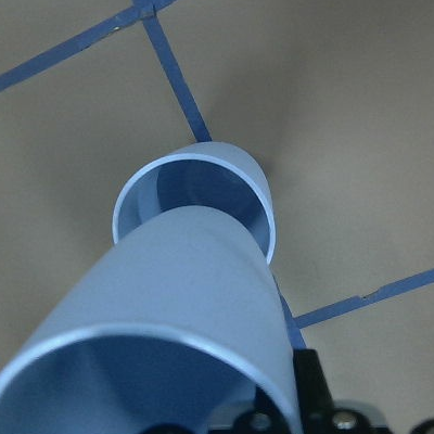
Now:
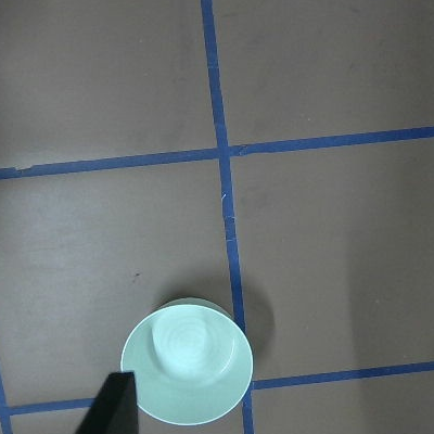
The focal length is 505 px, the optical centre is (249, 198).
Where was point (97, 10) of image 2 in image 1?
[427, 67]
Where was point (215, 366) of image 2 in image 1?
out of view
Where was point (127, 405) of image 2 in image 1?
on the gripper
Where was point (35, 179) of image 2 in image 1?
[385, 302]
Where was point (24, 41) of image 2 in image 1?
[337, 139]
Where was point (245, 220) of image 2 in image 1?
out of view
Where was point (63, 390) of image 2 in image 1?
out of view
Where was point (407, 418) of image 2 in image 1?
out of view
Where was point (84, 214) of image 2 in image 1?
out of view
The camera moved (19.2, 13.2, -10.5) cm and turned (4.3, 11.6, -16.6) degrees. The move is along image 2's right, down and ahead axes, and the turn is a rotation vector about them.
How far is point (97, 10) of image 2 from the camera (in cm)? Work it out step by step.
In image 1: (427, 67)
Lens distortion: small
Corrected for the turn = (427, 67) rotated by (-4.3, -11.6, 16.6) degrees = (340, 150)
Parallax in x = 340 − 97 = 243 px
Pixels from centre = 340 − 249 = 91 px
Depth = (focal length × move right − pixels from centre × move ahead) ÷ parallax = (505 × 19.2 − 91 × (-10.5)) ÷ 243 = (9696 − (-955.5)) ÷ 243 = 10651.5 ÷ 243 = 43.8 cm
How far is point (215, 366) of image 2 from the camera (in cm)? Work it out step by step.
In image 1: out of view, so can't triangulate
Estimated depth ≈ 50.5 cm
